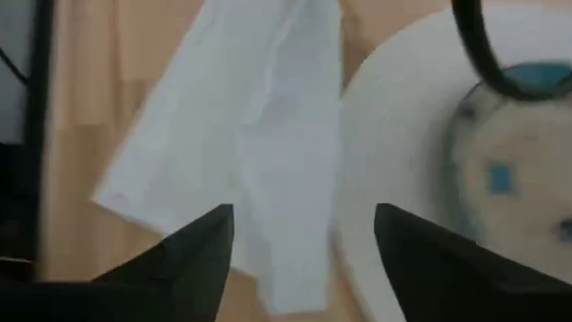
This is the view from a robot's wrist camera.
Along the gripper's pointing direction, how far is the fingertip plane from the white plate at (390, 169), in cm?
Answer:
Around 12.7 cm to go.
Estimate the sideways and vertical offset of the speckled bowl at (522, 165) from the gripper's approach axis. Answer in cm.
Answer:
Move 17.8 cm to the right and 3.1 cm down.
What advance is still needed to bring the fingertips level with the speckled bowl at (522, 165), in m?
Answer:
I'd say 0.128 m.
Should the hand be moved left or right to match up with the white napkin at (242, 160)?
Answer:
Left!
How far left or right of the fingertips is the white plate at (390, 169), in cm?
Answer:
Just about 7.7 cm to the right.
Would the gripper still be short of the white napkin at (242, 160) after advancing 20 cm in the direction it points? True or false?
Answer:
false
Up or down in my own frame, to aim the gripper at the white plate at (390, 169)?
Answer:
In the gripper's frame, the vertical direction toward the white plate at (390, 169) is down.
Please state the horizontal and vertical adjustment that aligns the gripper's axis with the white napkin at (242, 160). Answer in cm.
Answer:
To line the gripper up with the white napkin at (242, 160) in its own frame, it should move 3.3 cm to the left and 2.7 cm down.
